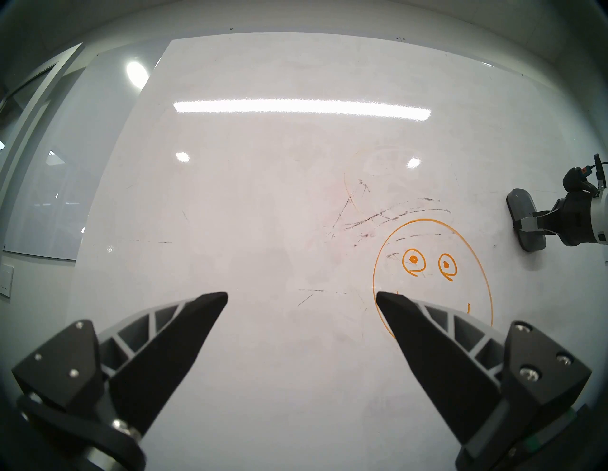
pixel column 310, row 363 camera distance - 30.7 cm
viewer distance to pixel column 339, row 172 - 41.1 cm
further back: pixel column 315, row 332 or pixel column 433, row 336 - pixel column 315, row 332
